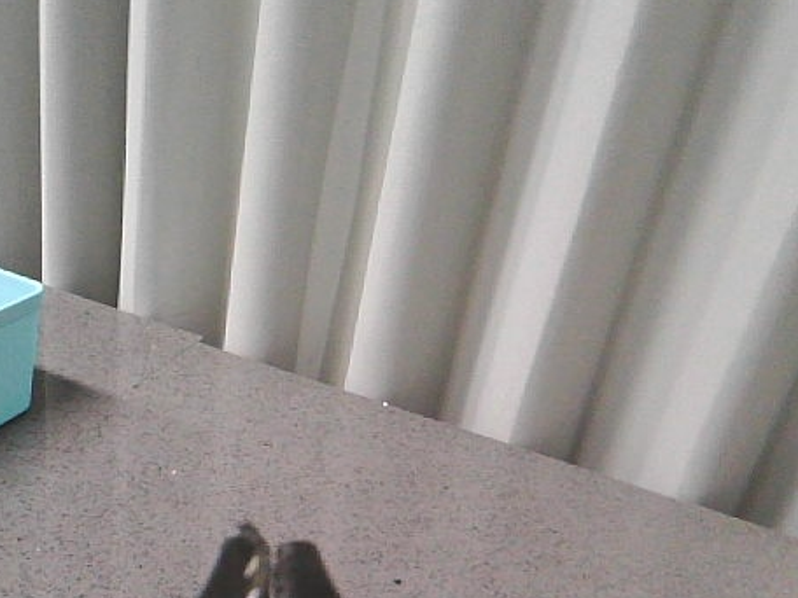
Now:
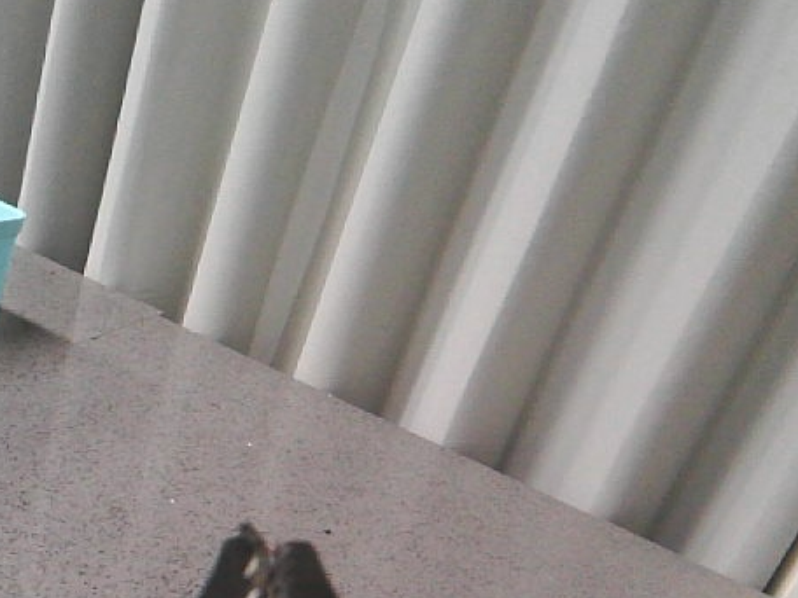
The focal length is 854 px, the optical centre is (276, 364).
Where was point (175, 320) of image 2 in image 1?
[216, 344]
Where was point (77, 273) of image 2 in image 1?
[111, 308]
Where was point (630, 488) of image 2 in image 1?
[718, 468]
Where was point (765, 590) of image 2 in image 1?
out of view
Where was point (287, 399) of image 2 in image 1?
[340, 419]
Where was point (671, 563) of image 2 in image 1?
[770, 546]
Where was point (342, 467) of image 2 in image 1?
[405, 495]
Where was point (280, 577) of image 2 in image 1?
on the gripper
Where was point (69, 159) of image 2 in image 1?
[82, 195]
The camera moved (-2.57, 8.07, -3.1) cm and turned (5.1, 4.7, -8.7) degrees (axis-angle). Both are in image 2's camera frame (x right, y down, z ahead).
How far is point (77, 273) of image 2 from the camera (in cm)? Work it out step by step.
In image 1: (111, 308)
Lens distortion: small
With the camera's turn undone = (111, 308) rotated by (-5.1, -4.7, 8.7) degrees = (43, 353)
Parallax in y = 353 - 273 = 80 px
Pixels from centre = 353 - 364 = -11 px
Depth = (focal length × move down - pixels from centre × move ahead) / parallax = (854 × 8.07 - (-11) × (-3.1)) / 80 = (6891.78 - 34.1) / 80 = 6857.68 / 80 = 85.7 cm
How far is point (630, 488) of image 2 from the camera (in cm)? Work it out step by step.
In image 1: (718, 468)
Lens distortion: small
With the camera's turn undone = (718, 468) rotated by (-5.1, -4.7, 8.7) degrees = (614, 600)
Parallax in y = 600 - 488 = 112 px
Pixels from centre = 600 - 364 = 236 px
Depth = (focal length × move down - pixels from centre × move ahead) / parallax = (854 × 8.07 - 236 × (-3.1)) / 112 = (6891.78 - (-731.6)) / 112 = 7623.38 / 112 = 68.1 cm
